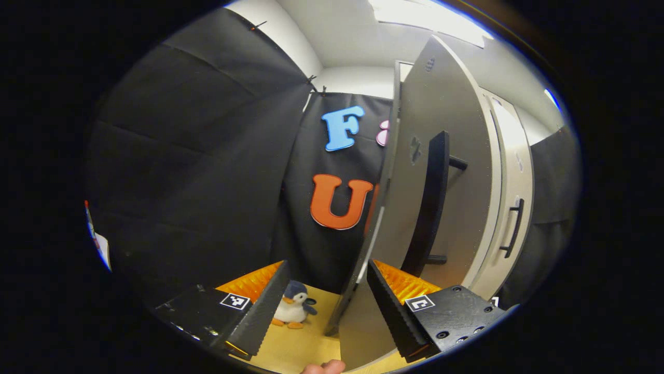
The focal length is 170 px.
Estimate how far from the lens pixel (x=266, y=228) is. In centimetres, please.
81.7 centimetres
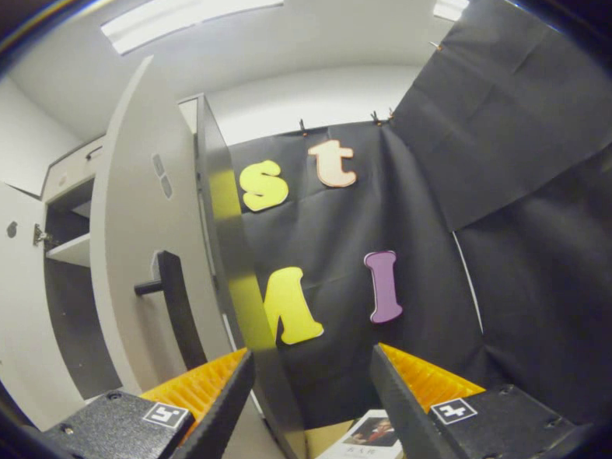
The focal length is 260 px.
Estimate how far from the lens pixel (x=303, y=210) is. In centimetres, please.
94.7 centimetres
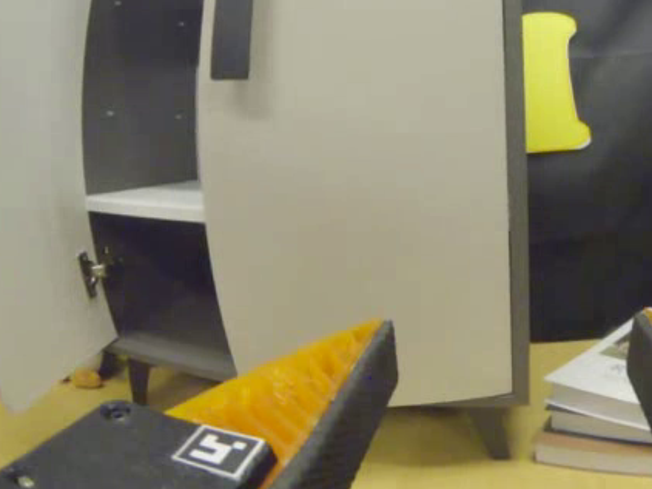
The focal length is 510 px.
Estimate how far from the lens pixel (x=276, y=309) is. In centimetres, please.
47.3 centimetres
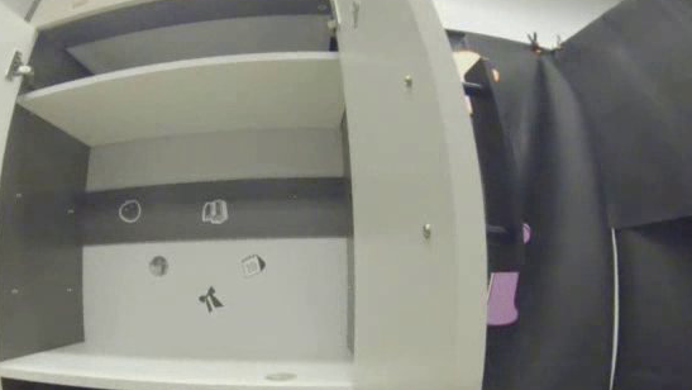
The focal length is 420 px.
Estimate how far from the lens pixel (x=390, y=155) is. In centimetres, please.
28.8 centimetres
